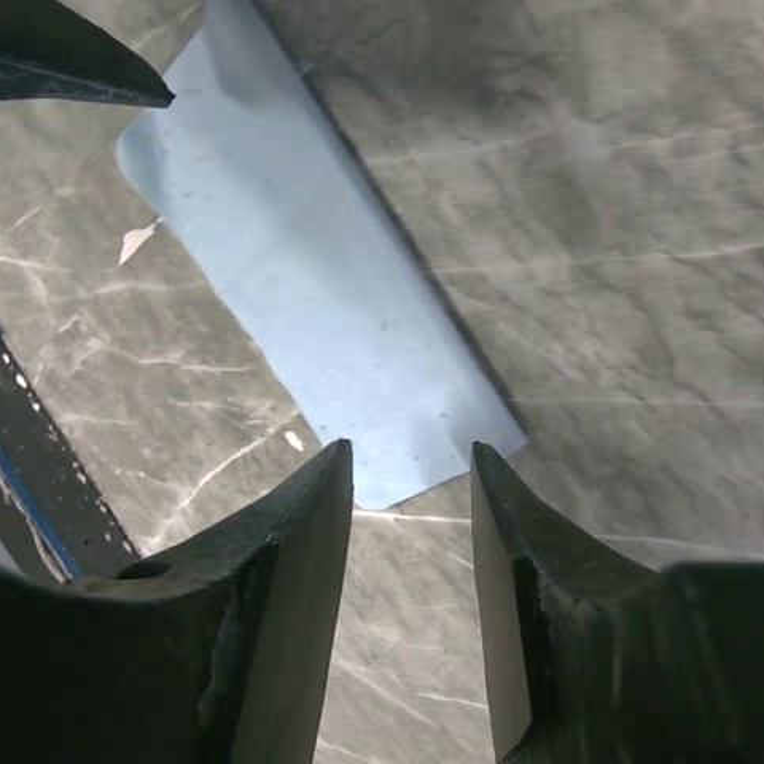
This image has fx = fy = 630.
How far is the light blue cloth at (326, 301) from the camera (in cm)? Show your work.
True span ~ 14.3 cm
Endpoints: (173, 66), (443, 481)
Span in the image = sqrt((443 - 173)**2 + (481 - 66)**2) = 495 px
Depth = focal length * true span / span in the image = 630 * 14.3 / 495 = 18.2 cm
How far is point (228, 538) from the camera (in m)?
0.087
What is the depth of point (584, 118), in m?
0.132
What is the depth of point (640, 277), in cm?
13.8
